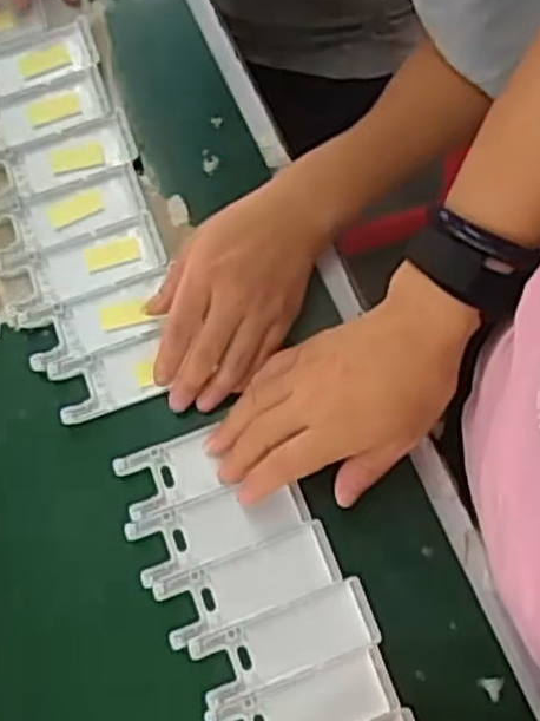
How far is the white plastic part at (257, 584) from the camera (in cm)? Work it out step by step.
Opposite edges: (169, 637), (339, 568)
Actual span ≈ 10.8 cm
Span in the image = sqrt((339 - 169)^2 + (637 - 568)^2) = 183 px
Focal length ≈ 860 px
Depth = focal length * actual span / span in the image = 860 * 10.8 / 183 = 50.8 cm
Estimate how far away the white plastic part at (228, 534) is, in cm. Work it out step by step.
Opposite edges: (140, 575), (309, 514)
Actual span ≈ 10.7 cm
Span in the image = sqrt((309 - 140)^2 + (575 - 514)^2) = 180 px
Depth = focal length * actual span / span in the image = 860 * 10.7 / 180 = 51.1 cm
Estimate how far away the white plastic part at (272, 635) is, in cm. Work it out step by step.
Opposite edges: (205, 695), (378, 626)
Actual span ≈ 10.8 cm
Span in the image = sqrt((378 - 205)^2 + (695 - 626)^2) = 186 px
Depth = focal length * actual span / span in the image = 860 * 10.8 / 186 = 49.9 cm
